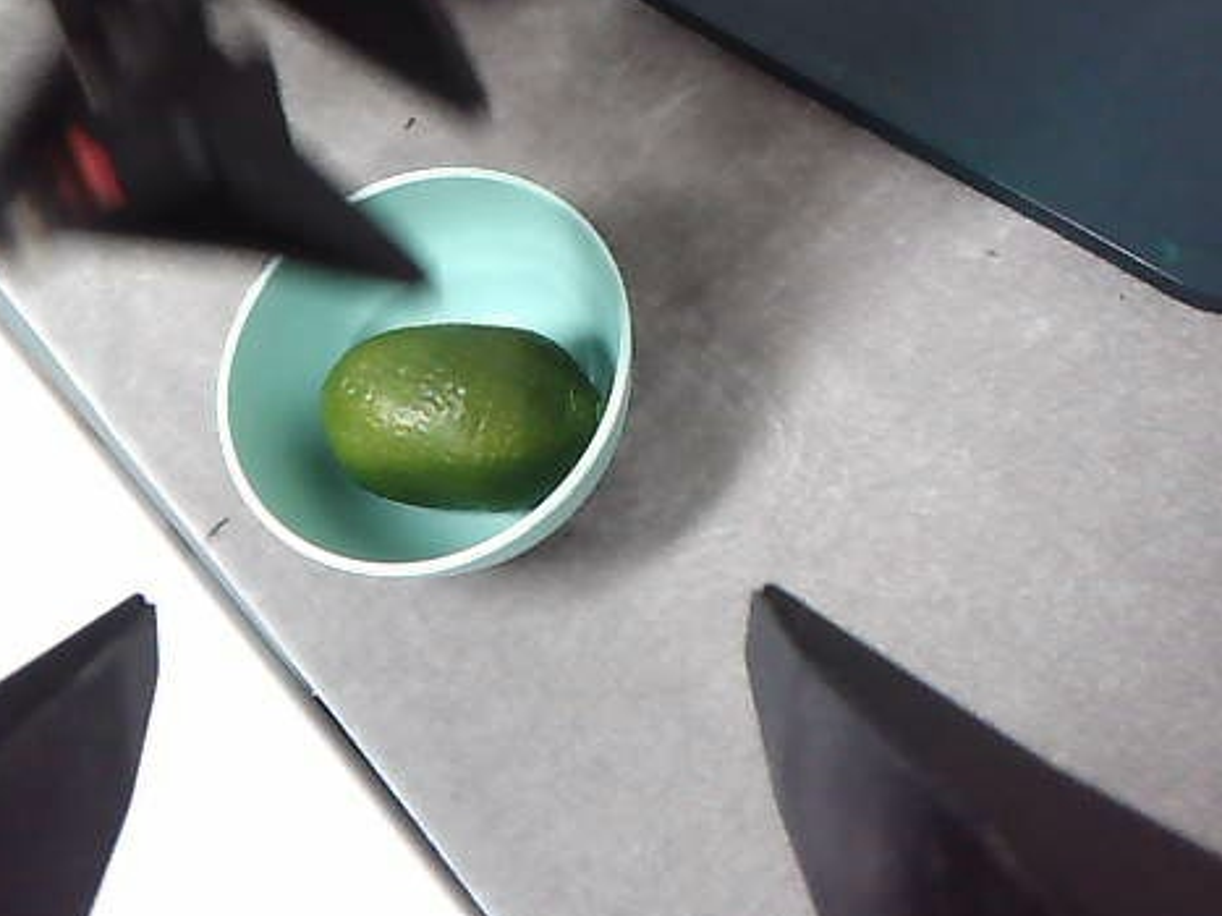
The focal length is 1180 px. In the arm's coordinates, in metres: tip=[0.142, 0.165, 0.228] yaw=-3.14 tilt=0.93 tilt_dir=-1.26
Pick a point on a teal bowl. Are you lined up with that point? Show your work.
Teal bowl: pixel (508, 255)
Where the gripper would land, going straight down: (757, 839)
Error right in the picture ~ -0.051 m
Error up in the picture ~ 0.162 m
Picture right, in the arm's axes = (cos(yaw), sin(yaw)) = (cos(-3.14), sin(-3.14)) = (-1.000, -0.002)
Picture up, in the arm's axes = (-sin(yaw), cos(yaw)) = (0.002, -1.000)
Move = error right * picture right + error up * picture up = -0.051 * (-1.000, -0.002) + 0.162 * (0.002, -1.000) = (0.051, -0.162) m
New position = tip + move = (0.142, 0.165) + (0.051, -0.162) = (0.193, 0.003) m
Distance to move = sqrt(0.051**2 + (-0.162)**2) = 0.170 m
Lined up (within 0.02 m)? 0.170 >= 0.02, so no
